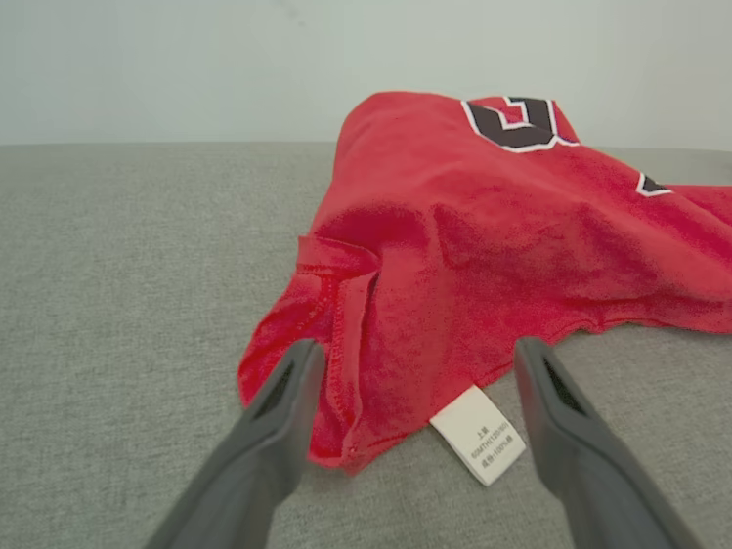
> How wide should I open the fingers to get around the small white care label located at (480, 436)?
Probably around 3.0 cm.
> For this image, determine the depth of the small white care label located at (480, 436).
Depth: 17.6 cm.
